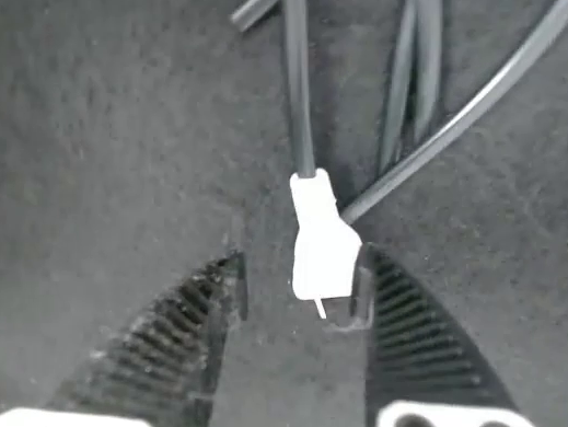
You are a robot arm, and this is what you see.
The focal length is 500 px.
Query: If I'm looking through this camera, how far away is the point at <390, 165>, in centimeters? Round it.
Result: ~13 cm
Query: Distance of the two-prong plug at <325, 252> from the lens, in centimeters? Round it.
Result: ~13 cm
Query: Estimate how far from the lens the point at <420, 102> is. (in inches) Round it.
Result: ~5 in
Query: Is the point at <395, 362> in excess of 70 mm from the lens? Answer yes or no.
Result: Yes
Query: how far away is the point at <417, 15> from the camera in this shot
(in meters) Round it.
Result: ~0.11 m
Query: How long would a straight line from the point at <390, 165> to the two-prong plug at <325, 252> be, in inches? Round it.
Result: ~1 in
